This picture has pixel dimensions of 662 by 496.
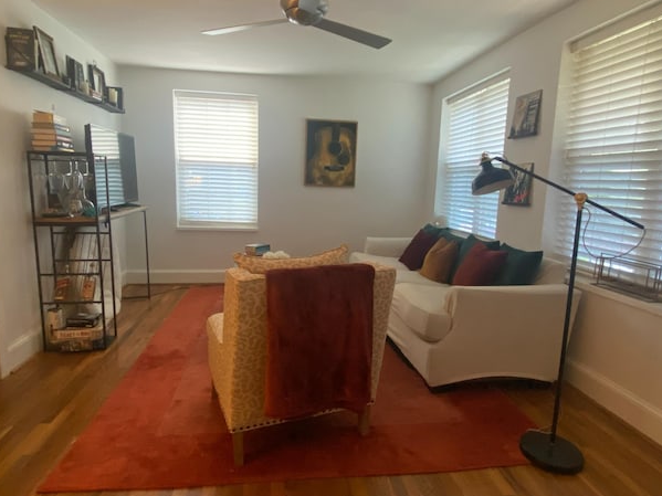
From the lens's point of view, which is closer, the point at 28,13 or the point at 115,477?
the point at 115,477

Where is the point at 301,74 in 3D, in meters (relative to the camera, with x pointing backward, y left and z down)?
(-4.66, 0.35, -1.99)

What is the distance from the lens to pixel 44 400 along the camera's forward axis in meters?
2.30

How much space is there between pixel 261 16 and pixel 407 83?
2.40m

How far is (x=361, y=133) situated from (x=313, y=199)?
999mm

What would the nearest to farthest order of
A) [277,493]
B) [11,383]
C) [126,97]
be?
[277,493] → [11,383] → [126,97]

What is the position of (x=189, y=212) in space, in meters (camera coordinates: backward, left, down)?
(-4.87, 1.71, -0.43)

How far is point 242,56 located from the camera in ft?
13.1

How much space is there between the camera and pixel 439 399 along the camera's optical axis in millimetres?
2482

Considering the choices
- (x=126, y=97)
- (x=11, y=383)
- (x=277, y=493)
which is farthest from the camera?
(x=126, y=97)

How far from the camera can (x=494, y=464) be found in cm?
192

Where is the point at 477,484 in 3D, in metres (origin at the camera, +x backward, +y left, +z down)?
(-1.79, -0.64, 1.03)

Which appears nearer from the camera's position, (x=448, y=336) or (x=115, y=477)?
(x=115, y=477)

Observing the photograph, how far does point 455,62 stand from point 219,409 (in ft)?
12.5

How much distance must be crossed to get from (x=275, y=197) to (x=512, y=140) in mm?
2669

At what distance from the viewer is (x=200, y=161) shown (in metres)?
4.81

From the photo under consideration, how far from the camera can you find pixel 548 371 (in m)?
2.63

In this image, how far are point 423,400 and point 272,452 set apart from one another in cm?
99

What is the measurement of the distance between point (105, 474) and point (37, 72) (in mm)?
2497

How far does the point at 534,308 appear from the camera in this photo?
2516 mm

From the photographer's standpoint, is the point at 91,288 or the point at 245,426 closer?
the point at 245,426

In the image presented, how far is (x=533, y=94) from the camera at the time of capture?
3163 millimetres

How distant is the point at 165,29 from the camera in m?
3.32
